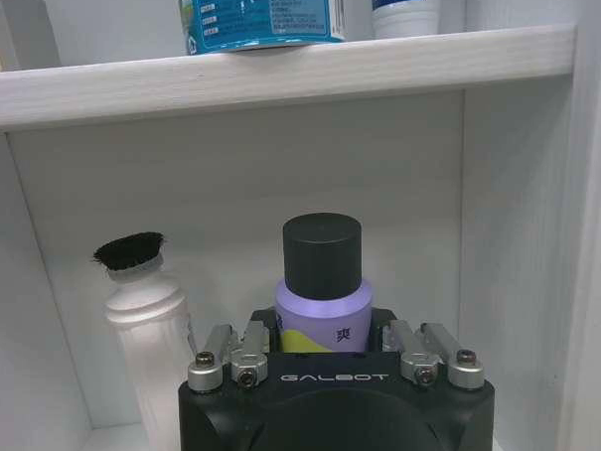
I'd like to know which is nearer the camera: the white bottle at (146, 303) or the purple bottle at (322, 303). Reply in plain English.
Looking at the white bottle at (146, 303) and the purple bottle at (322, 303), the camera sits closer to the purple bottle.
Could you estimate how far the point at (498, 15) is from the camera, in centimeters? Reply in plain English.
In this image, the depth of the point at (498, 15) is roughly 18.5 cm.
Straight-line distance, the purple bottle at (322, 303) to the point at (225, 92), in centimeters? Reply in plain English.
Going straight from the purple bottle at (322, 303) to the point at (225, 92) covers 8.9 cm.
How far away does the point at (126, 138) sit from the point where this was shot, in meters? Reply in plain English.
Measured from the camera, the point at (126, 138) is 0.228 m away.
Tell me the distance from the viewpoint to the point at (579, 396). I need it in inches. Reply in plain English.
In this image, the depth of the point at (579, 396) is roughly 6.3 in.
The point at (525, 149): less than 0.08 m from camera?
No.
